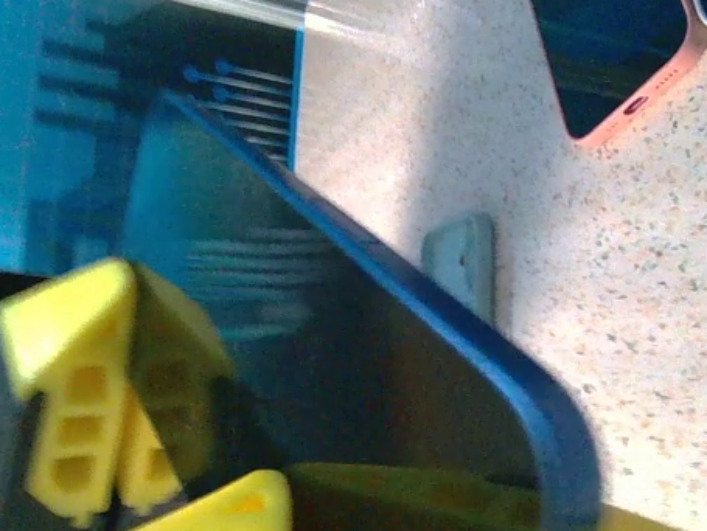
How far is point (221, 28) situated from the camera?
2.725 ft

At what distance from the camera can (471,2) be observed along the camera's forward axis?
38.9 cm

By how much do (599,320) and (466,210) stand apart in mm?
133

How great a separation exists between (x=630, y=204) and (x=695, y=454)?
101 millimetres

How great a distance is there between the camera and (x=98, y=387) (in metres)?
0.154

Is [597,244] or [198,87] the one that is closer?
[597,244]

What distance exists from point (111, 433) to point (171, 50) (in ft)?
2.450

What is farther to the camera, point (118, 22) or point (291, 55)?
point (291, 55)

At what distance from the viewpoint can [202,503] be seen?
8.0cm

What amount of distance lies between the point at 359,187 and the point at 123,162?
14.71 inches

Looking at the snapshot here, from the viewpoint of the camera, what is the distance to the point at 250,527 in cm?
7.4

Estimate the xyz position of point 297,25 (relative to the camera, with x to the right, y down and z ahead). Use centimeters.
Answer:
(-7.6, -32.9, 84.6)

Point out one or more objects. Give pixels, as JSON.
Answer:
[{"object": "phone", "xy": [361, 351]}]

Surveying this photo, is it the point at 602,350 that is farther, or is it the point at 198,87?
the point at 198,87

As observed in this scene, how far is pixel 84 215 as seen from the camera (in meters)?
0.755

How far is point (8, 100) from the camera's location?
74.0 centimetres

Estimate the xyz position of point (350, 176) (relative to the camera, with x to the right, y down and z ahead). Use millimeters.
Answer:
(-2, -84, 578)

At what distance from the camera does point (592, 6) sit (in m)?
0.265
